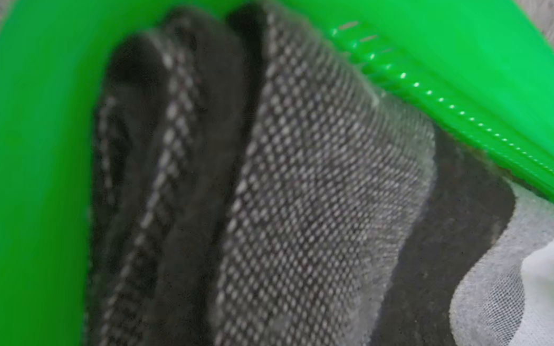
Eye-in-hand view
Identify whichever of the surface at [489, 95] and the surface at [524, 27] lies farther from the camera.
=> surface at [489, 95]
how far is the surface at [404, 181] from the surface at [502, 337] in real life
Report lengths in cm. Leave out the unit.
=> 14.5
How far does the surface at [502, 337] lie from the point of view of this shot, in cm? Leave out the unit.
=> 17.7
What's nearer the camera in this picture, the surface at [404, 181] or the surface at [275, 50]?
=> surface at [275, 50]
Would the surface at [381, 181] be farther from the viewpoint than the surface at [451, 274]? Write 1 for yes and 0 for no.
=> 0
